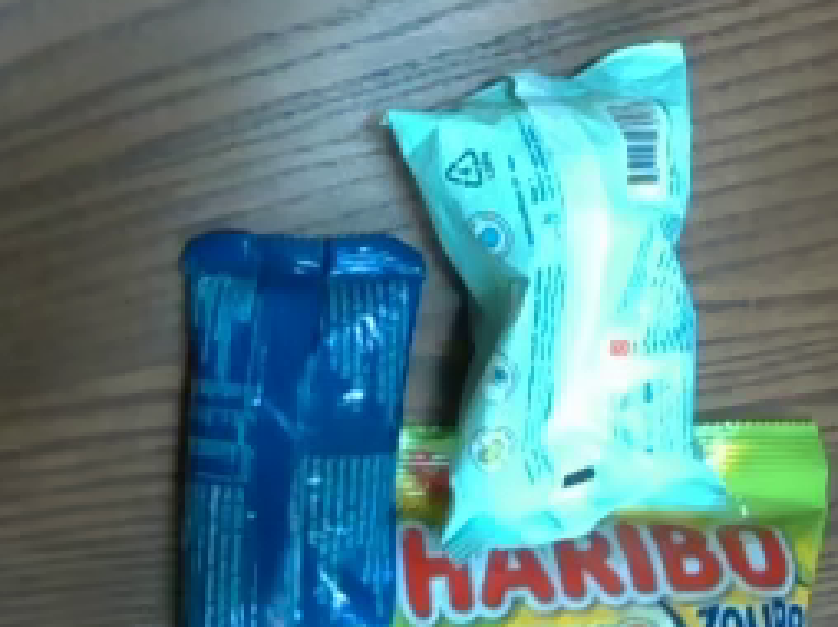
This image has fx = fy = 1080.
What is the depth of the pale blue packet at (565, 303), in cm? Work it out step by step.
Physical span ≈ 12.0 cm
Opposite edges: (533, 73), (596, 521)
Span in pixels = sqrt((596 - 533)^2 + (521 - 73)^2) = 452 px
Distance from the camera = focal length * physical span / span in pixels = 1080 * 12.0 / 452 = 28.7 cm
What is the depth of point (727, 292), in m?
0.316
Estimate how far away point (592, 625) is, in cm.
27.1
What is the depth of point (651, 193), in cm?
27.6
